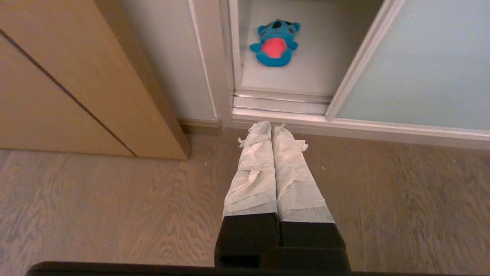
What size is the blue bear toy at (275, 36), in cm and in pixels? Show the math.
True span ~ 15.2 cm
Opposite edges: (270, 66), (279, 19)
Apparent span = sqrt((279 - 270)**2 + (66 - 19)**2) = 48 px
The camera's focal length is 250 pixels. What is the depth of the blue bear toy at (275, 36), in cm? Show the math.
Depth = focal length * true span / apparent span = 250 * 15.2 / 48 = 79.2 cm
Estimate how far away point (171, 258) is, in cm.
63.1
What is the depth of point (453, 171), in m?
0.73
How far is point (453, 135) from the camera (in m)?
0.72
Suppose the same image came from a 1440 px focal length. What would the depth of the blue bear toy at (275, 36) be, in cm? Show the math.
Depth = focal length * true span / apparent span = 1440 * 15.2 / 48 = 456.0 cm
